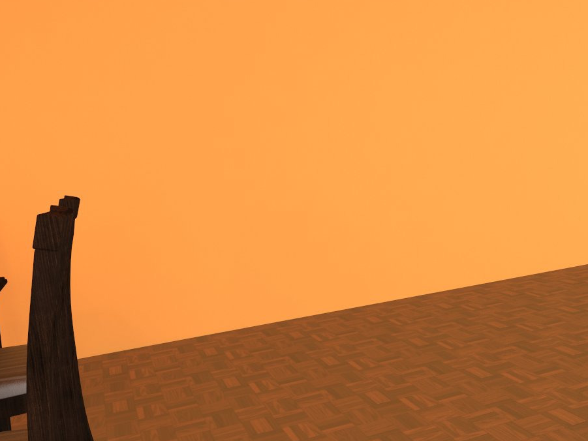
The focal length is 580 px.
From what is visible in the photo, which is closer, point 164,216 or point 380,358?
point 380,358

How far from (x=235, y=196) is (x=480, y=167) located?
1482 millimetres

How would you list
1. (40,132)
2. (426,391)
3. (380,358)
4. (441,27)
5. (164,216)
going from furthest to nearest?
1. (441,27)
2. (164,216)
3. (40,132)
4. (380,358)
5. (426,391)

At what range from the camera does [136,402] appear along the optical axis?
2146 mm

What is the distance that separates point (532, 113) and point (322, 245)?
156 cm

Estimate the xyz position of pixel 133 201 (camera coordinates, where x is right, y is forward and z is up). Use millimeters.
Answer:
(-765, 2764, 89)

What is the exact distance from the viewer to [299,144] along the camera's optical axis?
3.02m

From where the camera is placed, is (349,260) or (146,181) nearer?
(146,181)

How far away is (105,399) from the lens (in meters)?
2.20

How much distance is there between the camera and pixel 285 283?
3.05 m

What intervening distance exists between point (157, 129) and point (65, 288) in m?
1.57

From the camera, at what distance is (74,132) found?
266 cm

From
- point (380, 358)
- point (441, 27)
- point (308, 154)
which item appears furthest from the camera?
point (441, 27)

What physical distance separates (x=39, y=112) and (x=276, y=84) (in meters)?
1.13

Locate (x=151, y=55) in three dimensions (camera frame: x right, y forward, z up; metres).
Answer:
(-0.67, 2.74, 0.78)

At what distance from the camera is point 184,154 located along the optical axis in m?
2.83

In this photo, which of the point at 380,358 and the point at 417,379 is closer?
the point at 417,379

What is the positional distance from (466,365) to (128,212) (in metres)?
1.66

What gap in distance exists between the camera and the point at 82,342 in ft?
8.97

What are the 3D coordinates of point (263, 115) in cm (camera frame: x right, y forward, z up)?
(-16, 294, 54)

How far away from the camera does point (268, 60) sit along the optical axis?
2.93 meters

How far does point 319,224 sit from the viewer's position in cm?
309

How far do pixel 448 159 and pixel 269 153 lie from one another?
1.08 metres
